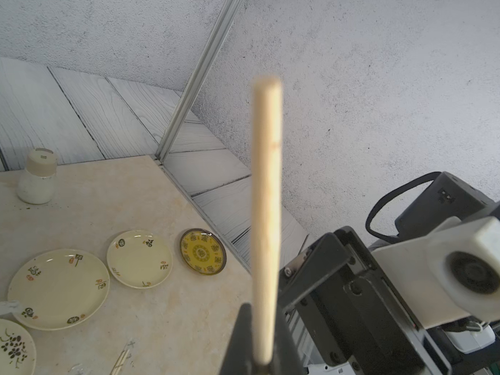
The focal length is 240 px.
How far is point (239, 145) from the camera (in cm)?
80.3
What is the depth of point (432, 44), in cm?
53.3
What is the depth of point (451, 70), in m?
0.526
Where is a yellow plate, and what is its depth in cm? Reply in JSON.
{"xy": [203, 251], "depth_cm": 71.3}
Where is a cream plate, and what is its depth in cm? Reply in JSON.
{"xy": [59, 285], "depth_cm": 45.5}
